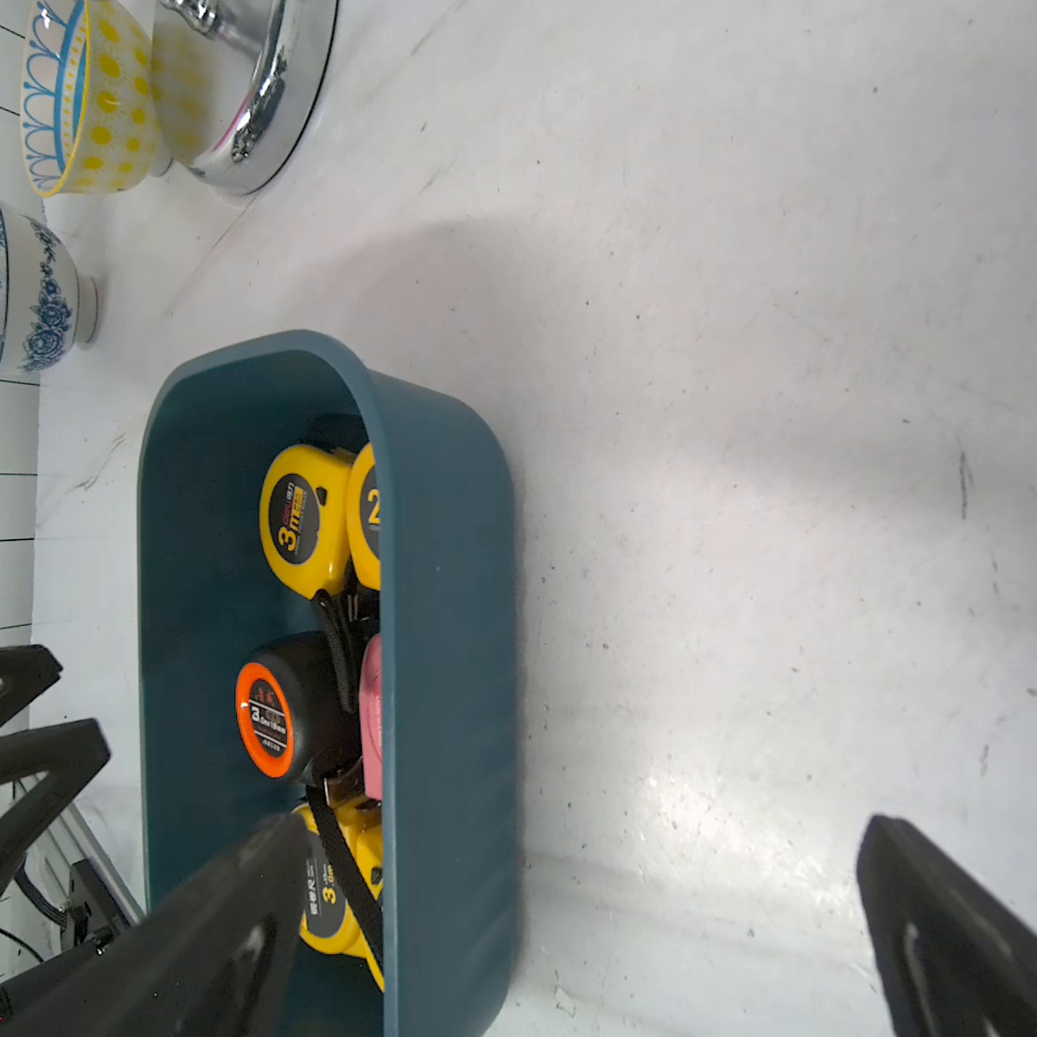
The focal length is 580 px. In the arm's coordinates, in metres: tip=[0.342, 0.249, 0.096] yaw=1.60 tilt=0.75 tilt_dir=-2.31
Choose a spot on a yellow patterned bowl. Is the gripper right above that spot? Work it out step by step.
Yellow patterned bowl: pixel (96, 149)
Going straight down, the gripper lands at: (746, 723)
Offset right in the image ≈ -0.346 m
Offset up in the image ≈ 0.244 m
Image right, in the arm's axes = (cos(yaw), sin(yaw)) = (cos(1.60), sin(1.60)) = (-0.029, 1.000)
Image up, in the arm's axes = (-sin(yaw), cos(yaw)) = (-1.000, -0.029)
Move = offset right · image right + offset up · image up = -0.346 · (-0.029, 1.000) + 0.244 · (-1.000, -0.029) = (-0.234, -0.353) m
New position = tip + move = (0.342, 0.249) + (-0.234, -0.353) = (0.108, -0.104) m
Distance to move = √((-0.234)² + (-0.353)²) = 0.424 m
Lined up (within 0.02 m)? 0.424 ≥ 0.02, so no
